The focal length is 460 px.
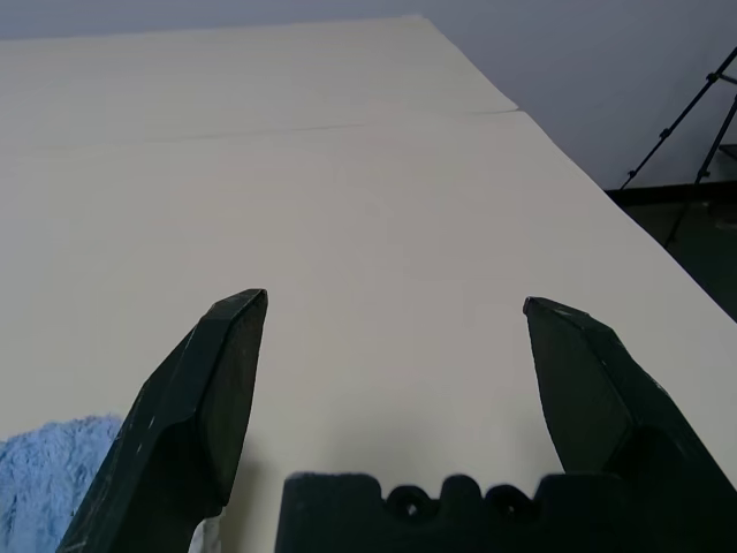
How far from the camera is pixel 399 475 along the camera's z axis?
0.581 ft

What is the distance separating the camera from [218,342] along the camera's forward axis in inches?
3.42

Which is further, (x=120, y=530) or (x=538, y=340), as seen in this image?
(x=538, y=340)

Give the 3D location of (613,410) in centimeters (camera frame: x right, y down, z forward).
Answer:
(4.5, 2.4, 8.0)

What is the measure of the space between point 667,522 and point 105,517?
0.269ft

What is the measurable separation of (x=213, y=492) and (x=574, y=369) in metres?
0.076

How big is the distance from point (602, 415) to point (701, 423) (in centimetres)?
14.7

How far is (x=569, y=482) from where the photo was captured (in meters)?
0.064

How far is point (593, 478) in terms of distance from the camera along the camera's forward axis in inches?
2.53

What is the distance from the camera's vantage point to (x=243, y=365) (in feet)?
0.326

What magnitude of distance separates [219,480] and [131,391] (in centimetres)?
15.7

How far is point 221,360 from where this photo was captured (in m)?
0.084

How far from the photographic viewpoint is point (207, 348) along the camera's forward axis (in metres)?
0.086

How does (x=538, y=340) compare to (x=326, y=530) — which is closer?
(x=326, y=530)

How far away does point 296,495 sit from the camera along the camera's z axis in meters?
0.061

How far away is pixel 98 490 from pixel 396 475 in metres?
0.134

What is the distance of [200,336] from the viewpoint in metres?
0.088

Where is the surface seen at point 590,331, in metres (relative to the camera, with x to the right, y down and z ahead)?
(0.048, 0.012, 0.095)

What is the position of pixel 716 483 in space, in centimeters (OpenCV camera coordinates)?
(5.1, 3.0, 6.5)

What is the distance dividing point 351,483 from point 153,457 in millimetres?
30
